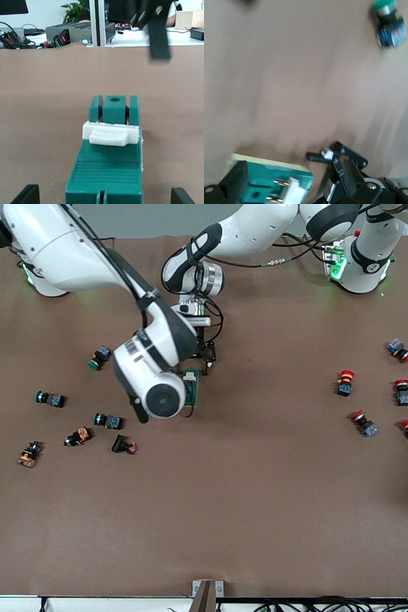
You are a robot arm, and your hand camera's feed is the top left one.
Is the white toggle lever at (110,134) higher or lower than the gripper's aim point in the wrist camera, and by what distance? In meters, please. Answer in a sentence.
From the hand camera's perspective, the white toggle lever at (110,134) is offset from the gripper centerline by 0.048m up.
